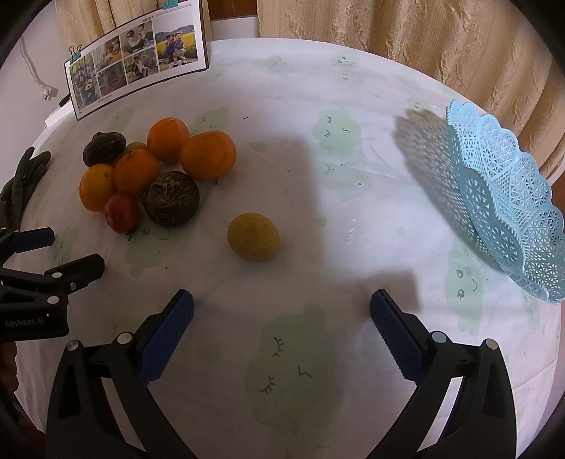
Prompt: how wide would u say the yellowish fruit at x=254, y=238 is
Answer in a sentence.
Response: The breadth of the yellowish fruit at x=254, y=238 is about 0.028 metres.

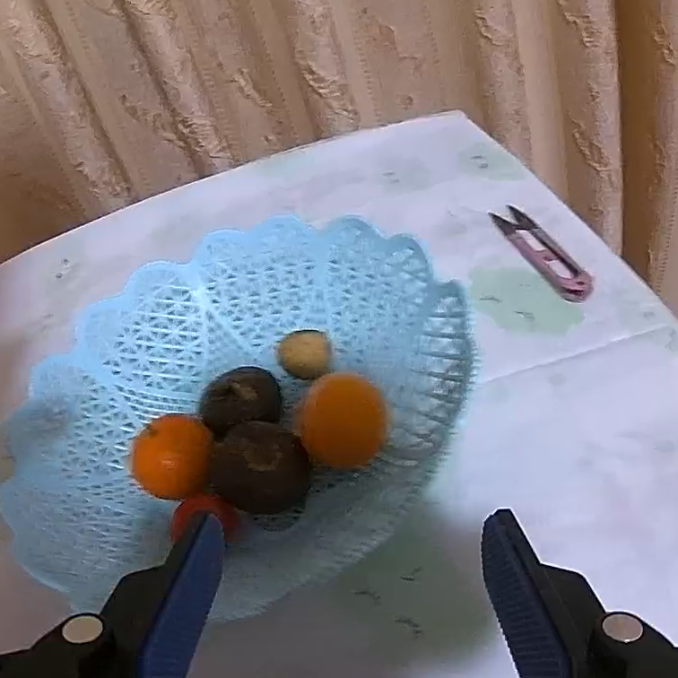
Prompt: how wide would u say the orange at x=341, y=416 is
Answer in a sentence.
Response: The breadth of the orange at x=341, y=416 is about 0.035 metres.

